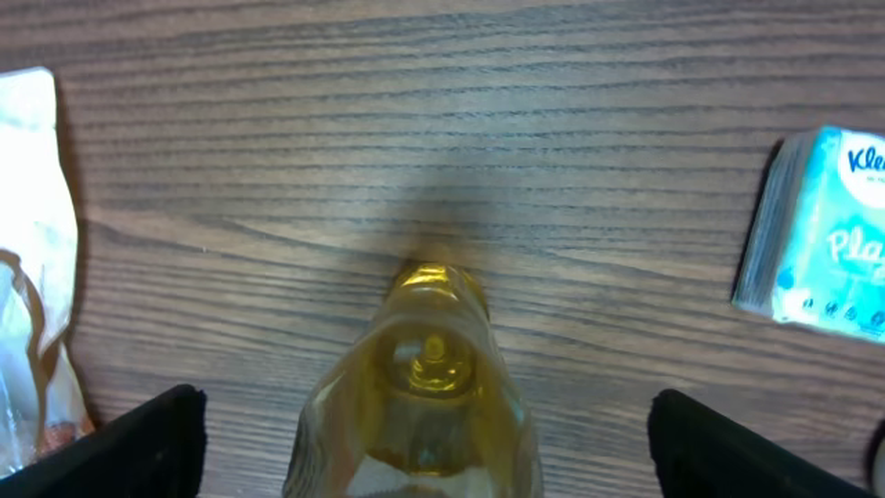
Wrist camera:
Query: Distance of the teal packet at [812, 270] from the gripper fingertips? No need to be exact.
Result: About 16 centimetres.
